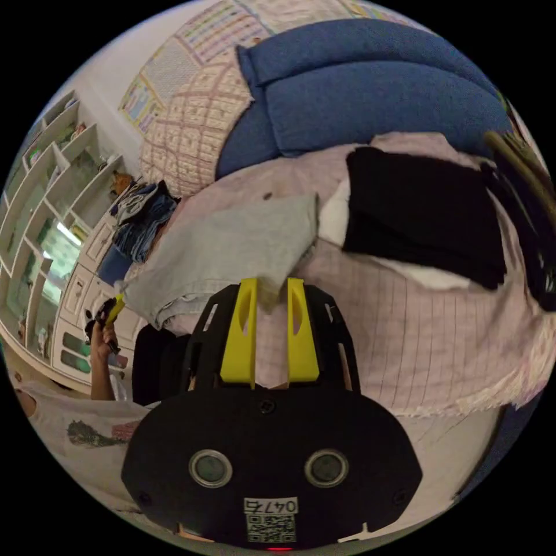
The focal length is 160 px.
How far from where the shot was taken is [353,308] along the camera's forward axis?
0.350 m

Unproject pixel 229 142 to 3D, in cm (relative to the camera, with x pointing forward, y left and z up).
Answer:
(89.9, 38.4, 104.8)

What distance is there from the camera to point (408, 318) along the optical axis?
28.9 centimetres

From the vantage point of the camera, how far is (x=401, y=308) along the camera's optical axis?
0.304 meters

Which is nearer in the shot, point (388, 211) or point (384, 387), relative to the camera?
point (384, 387)

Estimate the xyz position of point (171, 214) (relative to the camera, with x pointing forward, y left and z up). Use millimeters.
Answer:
(1456, 1200, 772)

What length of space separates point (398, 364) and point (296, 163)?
1.063 m

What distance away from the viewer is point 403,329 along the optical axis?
0.937 feet

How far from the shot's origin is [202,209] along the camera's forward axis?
1.061 meters

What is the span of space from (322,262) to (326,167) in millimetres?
588

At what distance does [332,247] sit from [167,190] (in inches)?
77.10

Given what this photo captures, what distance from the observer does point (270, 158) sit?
3.339 feet

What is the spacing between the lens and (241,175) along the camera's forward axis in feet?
3.440

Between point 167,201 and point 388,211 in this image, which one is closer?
point 388,211

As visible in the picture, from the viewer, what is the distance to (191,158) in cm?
104.3

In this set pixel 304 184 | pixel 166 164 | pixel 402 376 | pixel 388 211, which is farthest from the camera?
pixel 166 164

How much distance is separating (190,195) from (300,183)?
54.88 inches

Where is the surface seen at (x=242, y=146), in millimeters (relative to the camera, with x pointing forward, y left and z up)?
(926, 284, 1010)

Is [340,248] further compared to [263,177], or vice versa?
[263,177]

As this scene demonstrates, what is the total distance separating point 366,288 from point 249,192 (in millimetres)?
813

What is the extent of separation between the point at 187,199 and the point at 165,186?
36.4 cm

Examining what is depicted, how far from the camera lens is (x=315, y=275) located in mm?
422

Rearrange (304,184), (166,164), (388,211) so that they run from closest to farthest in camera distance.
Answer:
(388,211) → (304,184) → (166,164)
